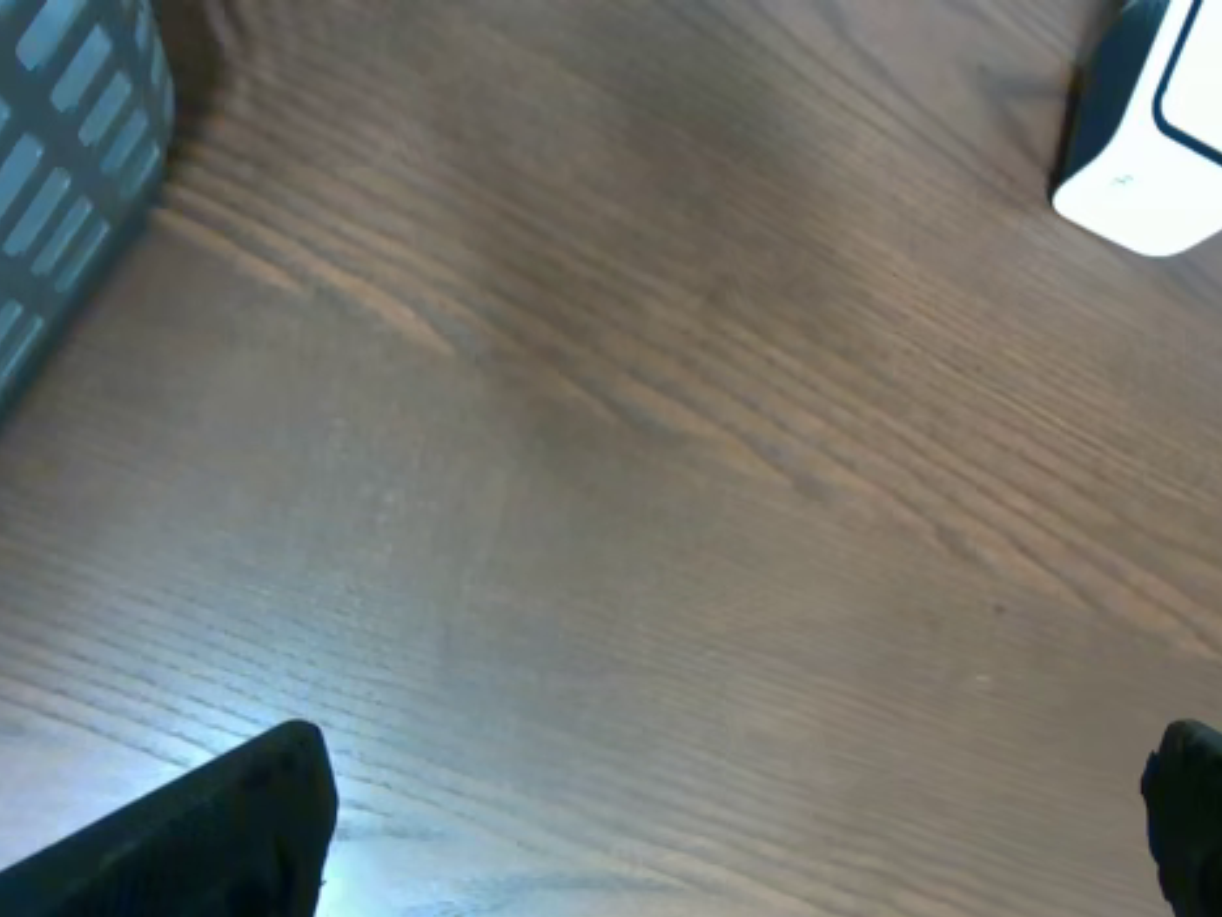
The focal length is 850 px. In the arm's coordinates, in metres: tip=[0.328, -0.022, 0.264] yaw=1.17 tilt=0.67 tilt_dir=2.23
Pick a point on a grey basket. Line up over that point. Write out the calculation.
Grey basket: pixel (32, 87)
Spot straight below the gripper: (489, 622)
Error right in the image ≈ -0.123 m
Error up in the image ≈ 0.135 m
Image right, in the arm's axes = (cos(yaw), sin(yaw)) = (cos(1.17), sin(1.17)) = (0.390, 0.921)
Image up, in the arm's axes = (-sin(yaw), cos(yaw)) = (-0.921, 0.390)
Move = error right · image right + error up · image up = -0.123 · (0.390, 0.921) + 0.135 · (-0.921, 0.390) = (-0.172, -0.061) m
Target = tip + move = (0.328, -0.022) + (-0.172, -0.061) = (0.156, -0.083) m
Length of the move = √((-0.172)² + (-0.061)²) = 0.182 m
Lined up already (within 0.02 m)? 0.182 ≥ 0.02, so no
